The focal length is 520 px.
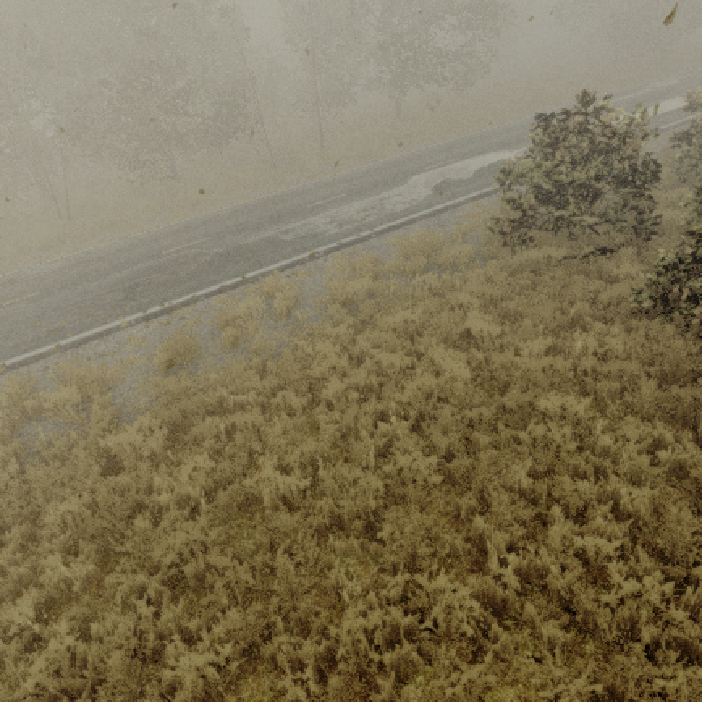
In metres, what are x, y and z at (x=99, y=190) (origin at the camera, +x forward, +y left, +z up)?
(24.43, 12.83, 8.21)

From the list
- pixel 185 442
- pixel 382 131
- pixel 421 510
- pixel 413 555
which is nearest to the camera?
pixel 413 555

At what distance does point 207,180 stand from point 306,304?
1523 centimetres

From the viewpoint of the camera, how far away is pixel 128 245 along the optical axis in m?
16.0

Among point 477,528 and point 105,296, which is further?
point 105,296

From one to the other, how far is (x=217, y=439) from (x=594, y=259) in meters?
8.20

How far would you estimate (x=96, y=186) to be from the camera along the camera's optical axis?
2646 centimetres

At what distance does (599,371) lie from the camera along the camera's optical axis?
7.58 metres

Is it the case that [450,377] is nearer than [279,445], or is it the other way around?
[279,445]

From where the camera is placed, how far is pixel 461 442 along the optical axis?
666 cm

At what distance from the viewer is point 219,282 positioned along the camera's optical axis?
1229 cm

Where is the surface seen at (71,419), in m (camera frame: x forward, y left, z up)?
(8.32, 4.66, -1.13)

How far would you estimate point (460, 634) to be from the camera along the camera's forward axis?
16.8 ft

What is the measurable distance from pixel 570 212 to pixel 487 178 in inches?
287

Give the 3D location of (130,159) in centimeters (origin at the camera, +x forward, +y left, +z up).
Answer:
(2195, 1012, 878)

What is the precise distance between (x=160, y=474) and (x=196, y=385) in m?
1.71

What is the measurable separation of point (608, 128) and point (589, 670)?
8922 millimetres

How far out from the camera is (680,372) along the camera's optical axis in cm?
754

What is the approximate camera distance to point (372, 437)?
7.39 meters

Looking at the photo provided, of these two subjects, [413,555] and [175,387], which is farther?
[175,387]

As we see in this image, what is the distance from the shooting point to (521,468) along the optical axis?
6.41 m

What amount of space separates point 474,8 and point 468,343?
24212 mm

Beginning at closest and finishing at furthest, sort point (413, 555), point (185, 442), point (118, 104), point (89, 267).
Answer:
point (413, 555) → point (185, 442) → point (89, 267) → point (118, 104)
